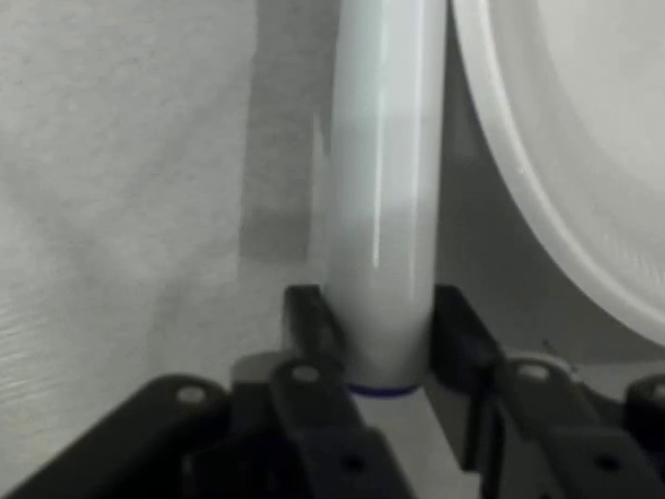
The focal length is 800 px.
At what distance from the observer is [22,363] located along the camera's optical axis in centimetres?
24.3

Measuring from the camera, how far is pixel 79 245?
0.234 meters

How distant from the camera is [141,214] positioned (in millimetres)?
233

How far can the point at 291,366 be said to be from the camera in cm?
13.0

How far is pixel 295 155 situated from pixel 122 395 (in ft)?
0.314

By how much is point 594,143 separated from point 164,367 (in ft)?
0.484

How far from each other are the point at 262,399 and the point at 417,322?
4.4cm

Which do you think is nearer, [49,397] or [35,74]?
[35,74]

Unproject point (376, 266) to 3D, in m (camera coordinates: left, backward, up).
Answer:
(-0.008, -0.159, -0.003)

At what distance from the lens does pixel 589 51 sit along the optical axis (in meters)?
0.241

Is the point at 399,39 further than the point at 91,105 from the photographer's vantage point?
No

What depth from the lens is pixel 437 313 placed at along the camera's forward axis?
0.159m

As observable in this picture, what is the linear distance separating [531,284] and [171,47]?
0.435 ft

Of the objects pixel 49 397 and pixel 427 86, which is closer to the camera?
pixel 427 86

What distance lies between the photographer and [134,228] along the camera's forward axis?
23.5 cm

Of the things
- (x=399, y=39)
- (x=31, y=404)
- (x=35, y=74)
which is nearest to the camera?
(x=399, y=39)

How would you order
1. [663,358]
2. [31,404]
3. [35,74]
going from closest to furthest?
[35,74], [31,404], [663,358]

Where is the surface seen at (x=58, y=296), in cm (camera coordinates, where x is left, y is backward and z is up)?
(8.4, -23.8, -1.5)

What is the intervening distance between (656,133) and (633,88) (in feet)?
0.052

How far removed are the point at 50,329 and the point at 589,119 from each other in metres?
0.174

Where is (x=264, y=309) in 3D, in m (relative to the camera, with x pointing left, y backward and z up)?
(0.022, -0.251, -0.019)

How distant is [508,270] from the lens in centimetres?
25.9

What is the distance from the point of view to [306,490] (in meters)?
0.096
